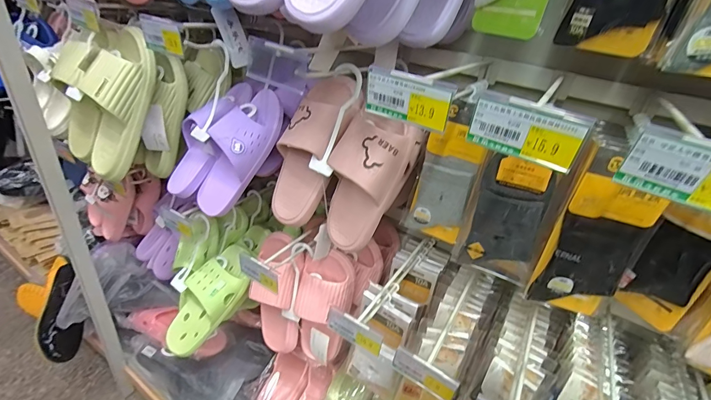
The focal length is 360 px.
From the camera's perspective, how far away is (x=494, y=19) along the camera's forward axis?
17.71 inches

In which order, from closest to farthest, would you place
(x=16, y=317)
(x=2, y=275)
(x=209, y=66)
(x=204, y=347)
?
1. (x=209, y=66)
2. (x=204, y=347)
3. (x=16, y=317)
4. (x=2, y=275)

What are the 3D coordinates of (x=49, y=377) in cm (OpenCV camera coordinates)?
(-91.5, 53.0, 107.2)

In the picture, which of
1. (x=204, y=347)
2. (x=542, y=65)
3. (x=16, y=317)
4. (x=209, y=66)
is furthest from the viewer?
(x=16, y=317)

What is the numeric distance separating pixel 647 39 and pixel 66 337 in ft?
4.310

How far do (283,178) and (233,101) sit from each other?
0.533 ft

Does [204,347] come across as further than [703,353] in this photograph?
Yes

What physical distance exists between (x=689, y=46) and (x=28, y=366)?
1624 millimetres

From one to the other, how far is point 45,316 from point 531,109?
4.026 feet

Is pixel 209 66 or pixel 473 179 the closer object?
pixel 473 179

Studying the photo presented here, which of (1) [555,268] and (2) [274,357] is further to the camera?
(2) [274,357]

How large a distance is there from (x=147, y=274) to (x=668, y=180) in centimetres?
107.6

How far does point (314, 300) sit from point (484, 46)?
21.11 inches

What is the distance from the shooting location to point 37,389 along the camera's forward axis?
3.408ft

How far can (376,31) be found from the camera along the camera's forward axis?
39.2 centimetres

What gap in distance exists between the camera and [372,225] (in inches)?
22.00

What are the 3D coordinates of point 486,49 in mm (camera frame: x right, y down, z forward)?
(216, -249, 600)

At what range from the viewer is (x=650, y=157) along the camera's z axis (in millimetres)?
244

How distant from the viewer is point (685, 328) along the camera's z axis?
0.476 m

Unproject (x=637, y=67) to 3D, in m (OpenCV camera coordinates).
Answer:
(0.387, -0.182, 0.504)

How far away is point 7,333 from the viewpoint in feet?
3.809

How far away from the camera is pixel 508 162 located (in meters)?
0.474

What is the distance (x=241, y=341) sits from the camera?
0.910m
